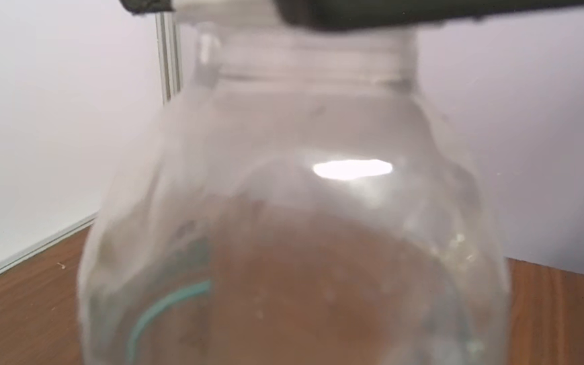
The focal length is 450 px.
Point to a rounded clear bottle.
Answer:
(289, 283)

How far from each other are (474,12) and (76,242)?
2.233 feet

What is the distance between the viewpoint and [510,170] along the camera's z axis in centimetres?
61.7

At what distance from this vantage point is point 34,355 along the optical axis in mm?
440

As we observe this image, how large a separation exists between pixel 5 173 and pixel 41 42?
0.172 metres

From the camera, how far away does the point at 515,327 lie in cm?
50.5

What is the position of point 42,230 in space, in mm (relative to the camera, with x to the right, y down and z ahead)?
(-370, 66, 640)

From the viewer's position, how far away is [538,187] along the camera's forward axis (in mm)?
613

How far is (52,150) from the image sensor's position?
62.5 cm

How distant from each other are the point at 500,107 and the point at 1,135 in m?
0.643

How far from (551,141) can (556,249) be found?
0.140 m

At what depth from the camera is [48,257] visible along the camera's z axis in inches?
23.47

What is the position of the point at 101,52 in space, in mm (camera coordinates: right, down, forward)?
(-293, -183, 657)

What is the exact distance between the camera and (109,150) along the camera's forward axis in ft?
2.332

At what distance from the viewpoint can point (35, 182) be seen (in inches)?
24.12
